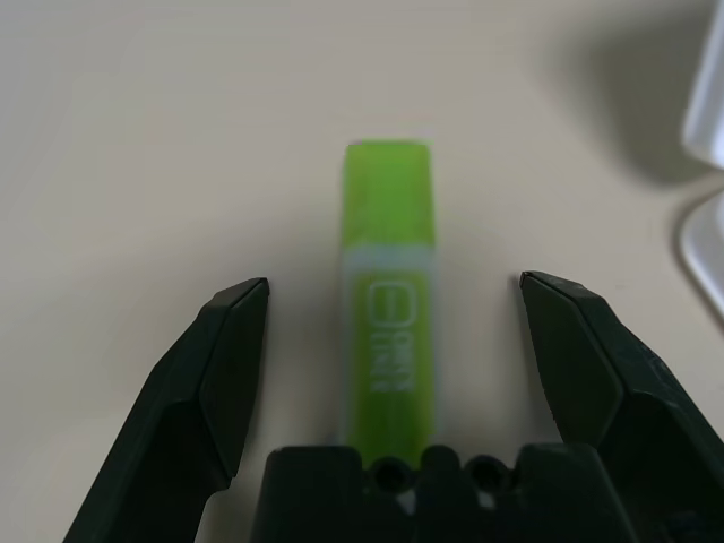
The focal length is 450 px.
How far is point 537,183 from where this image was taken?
5.58 inches

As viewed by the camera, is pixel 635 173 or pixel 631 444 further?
pixel 635 173

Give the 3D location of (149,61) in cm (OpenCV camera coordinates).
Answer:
(-7.9, -7.8, 16.1)

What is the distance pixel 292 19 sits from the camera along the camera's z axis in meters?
0.168

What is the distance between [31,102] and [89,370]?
103 mm

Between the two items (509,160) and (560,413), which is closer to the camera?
(560,413)

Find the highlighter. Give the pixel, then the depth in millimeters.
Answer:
(388, 294), 115 millimeters

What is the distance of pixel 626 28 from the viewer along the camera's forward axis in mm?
163

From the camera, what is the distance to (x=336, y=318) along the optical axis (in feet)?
0.409

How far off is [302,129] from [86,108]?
0.077 meters

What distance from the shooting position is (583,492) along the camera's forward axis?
0.060 metres

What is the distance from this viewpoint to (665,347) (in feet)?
0.403

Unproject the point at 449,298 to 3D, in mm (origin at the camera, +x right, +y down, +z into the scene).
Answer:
(24, 7, 128)

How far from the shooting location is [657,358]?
81 mm

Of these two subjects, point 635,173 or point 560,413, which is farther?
point 635,173

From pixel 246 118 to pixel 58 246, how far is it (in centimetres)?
7.2

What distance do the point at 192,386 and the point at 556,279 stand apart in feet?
0.284

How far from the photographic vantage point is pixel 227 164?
14.4 centimetres
